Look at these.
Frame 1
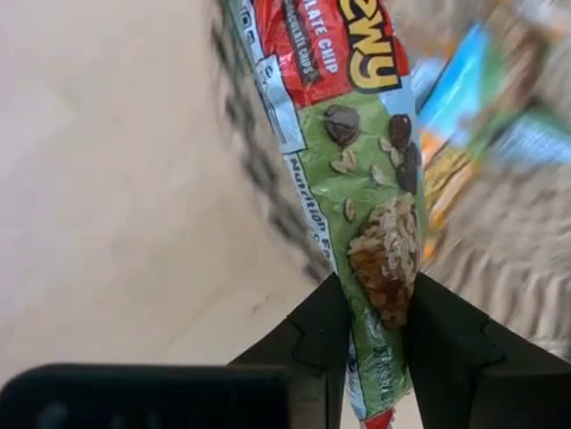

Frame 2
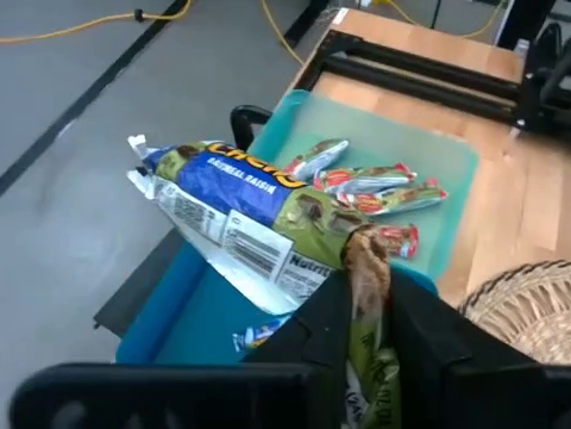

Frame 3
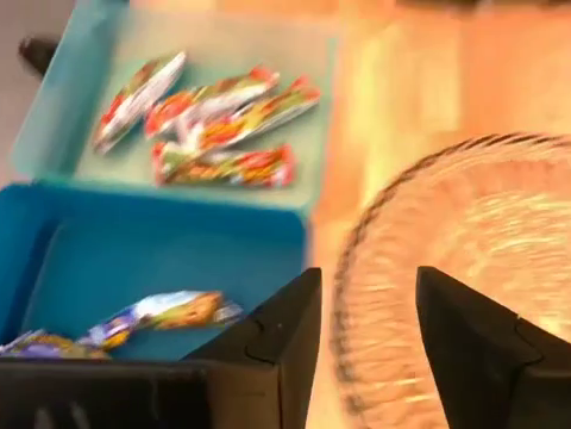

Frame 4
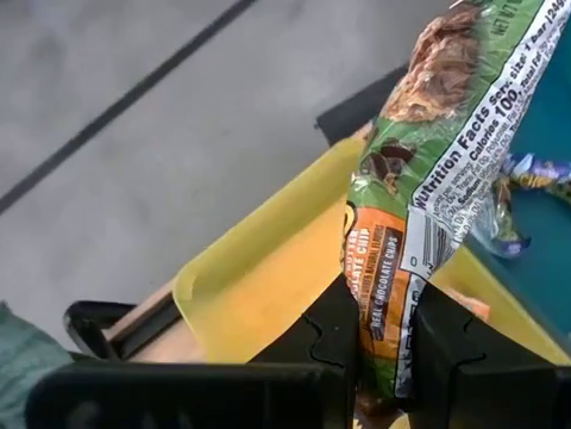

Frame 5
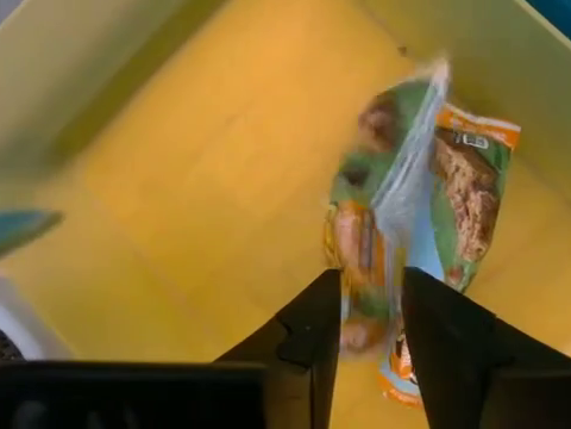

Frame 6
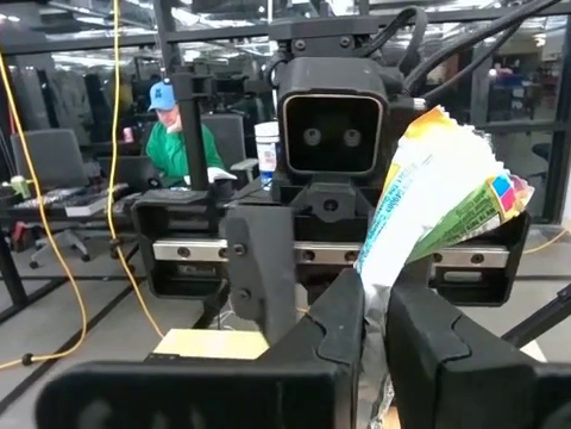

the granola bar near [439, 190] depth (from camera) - 9.3 centimeters
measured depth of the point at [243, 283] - 17.5 centimeters
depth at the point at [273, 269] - 16.9 centimeters
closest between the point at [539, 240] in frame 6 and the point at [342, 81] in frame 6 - the point at [342, 81] in frame 6
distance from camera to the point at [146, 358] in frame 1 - 16.5 centimeters
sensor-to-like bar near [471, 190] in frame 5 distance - 15.0 centimeters
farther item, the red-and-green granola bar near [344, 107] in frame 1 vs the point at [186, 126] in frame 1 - the point at [186, 126] in frame 1
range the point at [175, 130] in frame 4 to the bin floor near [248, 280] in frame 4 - 129.6 centimeters
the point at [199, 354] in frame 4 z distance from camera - 34.1 centimeters
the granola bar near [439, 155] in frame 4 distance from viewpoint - 7.7 centimeters
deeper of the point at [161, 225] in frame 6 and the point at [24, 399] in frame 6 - the point at [24, 399] in frame 6
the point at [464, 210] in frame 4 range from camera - 8.0 centimeters
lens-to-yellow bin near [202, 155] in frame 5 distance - 19.9 centimeters
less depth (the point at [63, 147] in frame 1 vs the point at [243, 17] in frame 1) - the point at [243, 17] in frame 1
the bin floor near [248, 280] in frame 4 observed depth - 34.8 centimeters
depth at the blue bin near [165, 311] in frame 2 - 40.4 centimeters
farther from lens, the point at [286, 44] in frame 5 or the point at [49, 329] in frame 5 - the point at [286, 44] in frame 5
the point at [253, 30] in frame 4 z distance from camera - 156.1 centimeters
